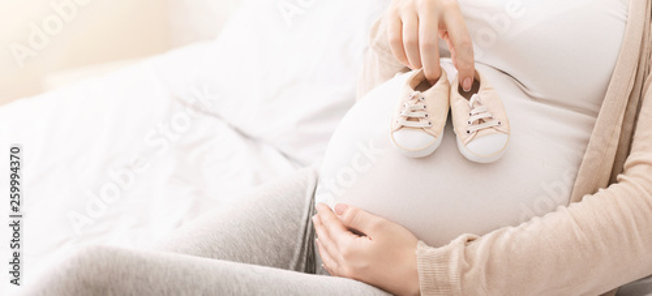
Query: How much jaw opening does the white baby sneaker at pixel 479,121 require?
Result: about 54mm
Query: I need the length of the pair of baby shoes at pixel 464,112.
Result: about 116mm
